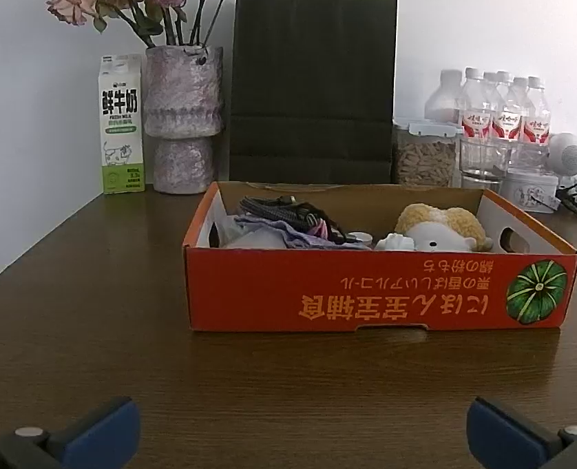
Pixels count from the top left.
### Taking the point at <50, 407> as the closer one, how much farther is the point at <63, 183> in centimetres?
64.2

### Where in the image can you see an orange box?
<379, 295>

